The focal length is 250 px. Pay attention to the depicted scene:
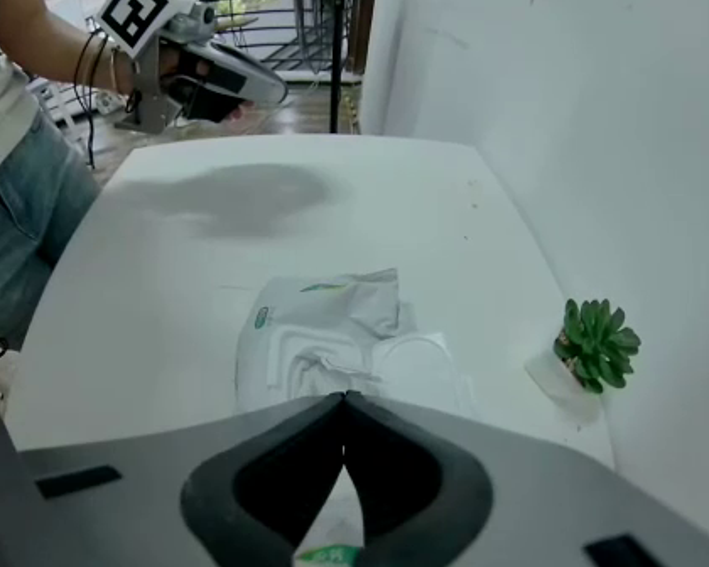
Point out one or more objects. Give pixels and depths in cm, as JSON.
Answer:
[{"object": "pack", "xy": [318, 319], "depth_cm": 16.5}, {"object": "crumpled wet wipe", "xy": [319, 373], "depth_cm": 14.3}, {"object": "desk", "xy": [183, 289], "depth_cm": 20.1}]

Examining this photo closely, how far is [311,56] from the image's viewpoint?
81.75 inches

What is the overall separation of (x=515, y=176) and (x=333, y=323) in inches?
12.71

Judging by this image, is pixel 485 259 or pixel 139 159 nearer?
pixel 485 259

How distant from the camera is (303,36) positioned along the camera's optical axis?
194.8 cm

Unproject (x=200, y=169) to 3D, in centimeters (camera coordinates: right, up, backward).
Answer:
(-20.5, 15.0, -28.8)

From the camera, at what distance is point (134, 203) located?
24.9 centimetres

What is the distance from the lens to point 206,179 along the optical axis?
0.914ft

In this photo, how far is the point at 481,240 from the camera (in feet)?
0.88

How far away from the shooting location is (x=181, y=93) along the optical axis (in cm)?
19.0

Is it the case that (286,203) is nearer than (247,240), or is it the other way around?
(247,240)

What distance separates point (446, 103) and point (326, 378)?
1.907 feet

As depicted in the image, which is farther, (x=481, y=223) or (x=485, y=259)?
(x=481, y=223)

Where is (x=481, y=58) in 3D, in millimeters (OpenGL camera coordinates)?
(221, 383, -321)

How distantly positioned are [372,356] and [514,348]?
0.452 ft

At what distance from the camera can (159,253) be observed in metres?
0.22

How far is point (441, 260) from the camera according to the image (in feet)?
0.81

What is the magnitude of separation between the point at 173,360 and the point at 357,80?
2735 mm
